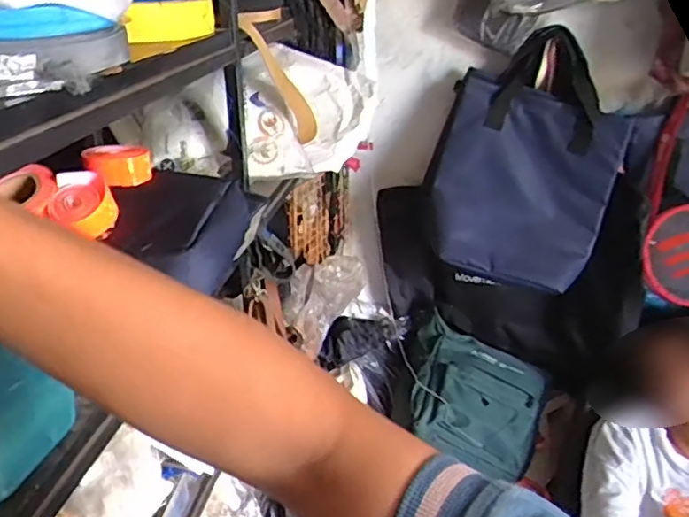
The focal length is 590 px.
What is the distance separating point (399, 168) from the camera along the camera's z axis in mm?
1404

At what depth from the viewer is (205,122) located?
2.743ft

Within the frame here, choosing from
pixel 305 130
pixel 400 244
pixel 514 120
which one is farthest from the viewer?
pixel 400 244

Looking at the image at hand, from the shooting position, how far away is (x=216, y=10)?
27.85 inches

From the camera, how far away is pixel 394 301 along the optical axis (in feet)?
5.053

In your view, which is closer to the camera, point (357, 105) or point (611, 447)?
point (357, 105)

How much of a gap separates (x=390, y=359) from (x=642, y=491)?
0.611 m

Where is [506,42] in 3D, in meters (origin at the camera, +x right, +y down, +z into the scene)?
(0.308, -0.413, 1.132)

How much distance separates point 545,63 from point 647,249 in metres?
0.435

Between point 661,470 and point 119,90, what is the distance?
4.176 ft

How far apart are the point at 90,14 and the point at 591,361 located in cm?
130.6

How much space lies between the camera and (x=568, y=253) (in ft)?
3.953

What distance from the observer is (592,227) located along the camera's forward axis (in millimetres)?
1242

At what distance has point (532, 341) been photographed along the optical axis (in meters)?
1.467

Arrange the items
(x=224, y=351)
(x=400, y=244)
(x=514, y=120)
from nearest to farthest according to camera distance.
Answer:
(x=224, y=351)
(x=514, y=120)
(x=400, y=244)

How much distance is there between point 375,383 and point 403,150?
571mm

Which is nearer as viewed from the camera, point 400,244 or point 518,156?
point 518,156

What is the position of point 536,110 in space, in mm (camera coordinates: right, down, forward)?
(390, -302, 1208)

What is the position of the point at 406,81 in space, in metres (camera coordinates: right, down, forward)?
(0.135, -0.384, 1.283)

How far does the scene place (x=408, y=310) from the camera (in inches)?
60.58

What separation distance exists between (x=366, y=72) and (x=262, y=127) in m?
0.352

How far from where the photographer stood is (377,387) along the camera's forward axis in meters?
1.465

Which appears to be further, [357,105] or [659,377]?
[659,377]
